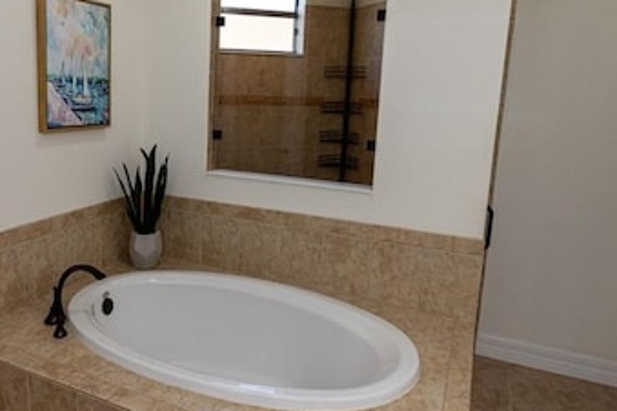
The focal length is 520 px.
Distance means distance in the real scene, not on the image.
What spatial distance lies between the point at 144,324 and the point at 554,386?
2.16m

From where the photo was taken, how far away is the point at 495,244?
10.5 ft

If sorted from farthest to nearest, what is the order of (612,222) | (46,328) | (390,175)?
(612,222), (390,175), (46,328)

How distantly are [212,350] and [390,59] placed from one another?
1.58 metres

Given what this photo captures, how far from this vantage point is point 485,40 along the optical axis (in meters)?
2.23

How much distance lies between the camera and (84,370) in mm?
1733

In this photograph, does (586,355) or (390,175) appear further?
(586,355)

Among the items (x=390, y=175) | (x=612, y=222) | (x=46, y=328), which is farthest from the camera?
(x=612, y=222)

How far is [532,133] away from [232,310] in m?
1.83

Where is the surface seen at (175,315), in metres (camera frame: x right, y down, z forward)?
(-0.66, 0.54, 2.51)

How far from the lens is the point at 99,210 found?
2514 millimetres

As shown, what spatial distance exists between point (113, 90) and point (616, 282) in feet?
9.08

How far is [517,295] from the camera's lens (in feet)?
10.6

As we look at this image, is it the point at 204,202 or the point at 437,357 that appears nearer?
the point at 437,357

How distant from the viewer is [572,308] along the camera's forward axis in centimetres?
315

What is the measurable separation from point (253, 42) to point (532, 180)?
1661 millimetres

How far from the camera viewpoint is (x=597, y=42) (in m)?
2.85

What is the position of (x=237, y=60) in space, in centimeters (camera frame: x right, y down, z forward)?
(-39, -78, 274)

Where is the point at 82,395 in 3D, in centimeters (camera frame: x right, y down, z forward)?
(-74, 62, 164)

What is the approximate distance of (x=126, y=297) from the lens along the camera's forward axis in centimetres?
239

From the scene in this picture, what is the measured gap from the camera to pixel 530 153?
9.95 ft

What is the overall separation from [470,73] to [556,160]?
1003 mm

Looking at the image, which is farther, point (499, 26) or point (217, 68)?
point (217, 68)
